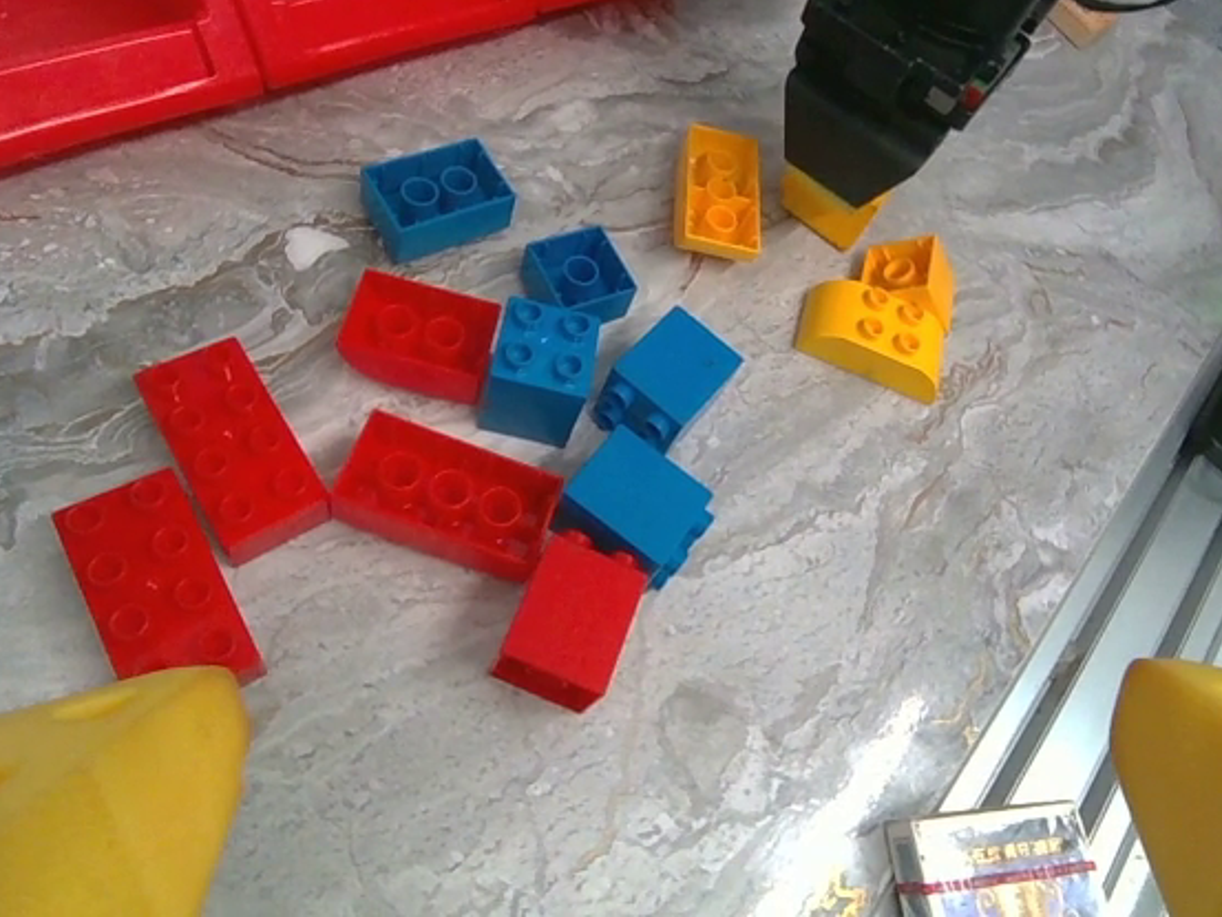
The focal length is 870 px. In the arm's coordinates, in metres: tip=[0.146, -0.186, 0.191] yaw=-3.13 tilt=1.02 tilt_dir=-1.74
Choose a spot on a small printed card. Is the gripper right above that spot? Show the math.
Small printed card: at (1006, 871)
Where the gripper would land: (496, 833)
Gap right in the image ≈ 0.151 m
Gap up in the image ≈ -0.009 m
Image right, in the arm's axes = (cos(yaw), sin(yaw)) = (cos(-3.13), sin(-3.13)) = (-1.000, -0.012)
Image up, in the arm's axes = (-sin(yaw), cos(yaw)) = (0.012, -1.000)
Move = gap right × image right + gap up × image up = 0.151 × (-1.000, -0.012) + (-0.009) × (0.012, -1.000) = (-0.151, 0.007) m
Target = tip + move = (0.146, -0.186) + (-0.151, 0.007) = (-0.005, -0.179) m
Distance to move = √((-0.151)² + 0.007²) = 0.151 m
Lined up (within 0.02 m)? 0.151 ≥ 0.02, so no
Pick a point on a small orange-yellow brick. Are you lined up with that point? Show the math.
Small orange-yellow brick: at (836, 204)
Where the gripper would land: (496, 833)
Gap right in the image ≈ 0.119 m
Gap up in the image ≈ 0.245 m
Image right, in the arm's axes = (cos(yaw), sin(yaw)) = (cos(-3.13), sin(-3.13)) = (-1.000, -0.012)
Image up, in the arm's axes = (-sin(yaw), cos(yaw)) = (0.012, -1.000)
Move = gap right × image right + gap up × image up = 0.119 × (-1.000, -0.012) + 0.245 × (0.012, -1.000) = (-0.116, -0.246) m
Target = tip + move = (0.146, -0.186) + (-0.116, -0.246) = (0.030, -0.432) m
Distance to move = √((-0.116)² + (-0.246)²) = 0.272 m
Lined up (within 0.02 m)? 0.272 ≥ 0.02, so no
